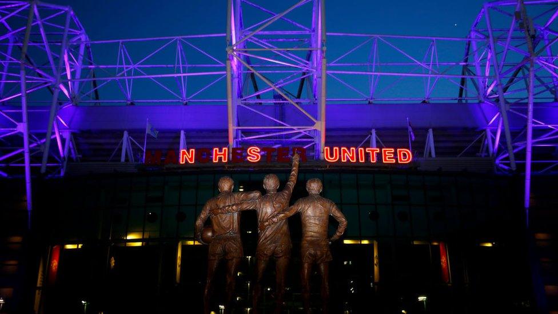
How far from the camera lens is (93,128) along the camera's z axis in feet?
112

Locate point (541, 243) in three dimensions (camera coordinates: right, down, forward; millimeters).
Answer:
(14771, 4886, 26094)

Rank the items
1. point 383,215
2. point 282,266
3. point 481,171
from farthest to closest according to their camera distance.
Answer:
point 481,171 > point 383,215 > point 282,266

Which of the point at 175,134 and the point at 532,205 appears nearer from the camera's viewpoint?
the point at 532,205

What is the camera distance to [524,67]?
33594mm

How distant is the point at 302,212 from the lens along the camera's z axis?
1574 cm

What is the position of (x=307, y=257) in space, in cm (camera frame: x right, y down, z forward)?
(95, 330, 1533)

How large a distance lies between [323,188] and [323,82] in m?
6.04

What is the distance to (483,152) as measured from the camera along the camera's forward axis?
34344mm

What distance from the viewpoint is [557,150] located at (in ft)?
111

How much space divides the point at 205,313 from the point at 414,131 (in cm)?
2437

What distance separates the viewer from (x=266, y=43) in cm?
3133

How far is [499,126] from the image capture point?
30.8 m

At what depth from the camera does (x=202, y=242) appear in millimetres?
16250

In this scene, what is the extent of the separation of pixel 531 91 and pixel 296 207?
1608cm

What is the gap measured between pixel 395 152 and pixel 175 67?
1699cm

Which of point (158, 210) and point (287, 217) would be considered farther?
point (158, 210)

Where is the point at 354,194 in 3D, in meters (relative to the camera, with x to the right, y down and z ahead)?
(4.30, 2.12, 26.53)

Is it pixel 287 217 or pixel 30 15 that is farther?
pixel 30 15

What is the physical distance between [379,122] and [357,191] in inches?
375

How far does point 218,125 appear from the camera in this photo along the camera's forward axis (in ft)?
112

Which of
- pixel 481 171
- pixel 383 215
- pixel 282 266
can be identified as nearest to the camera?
pixel 282 266

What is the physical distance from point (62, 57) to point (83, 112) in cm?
550
